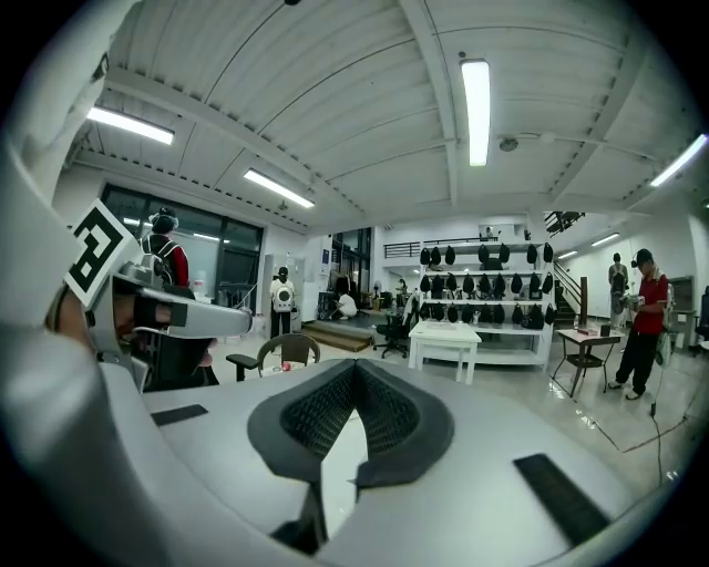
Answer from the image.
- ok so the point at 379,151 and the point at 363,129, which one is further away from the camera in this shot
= point at 379,151
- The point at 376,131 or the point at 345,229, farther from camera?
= point at 345,229
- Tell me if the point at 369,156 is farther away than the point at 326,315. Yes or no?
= no
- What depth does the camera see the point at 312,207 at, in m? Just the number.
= 3.49
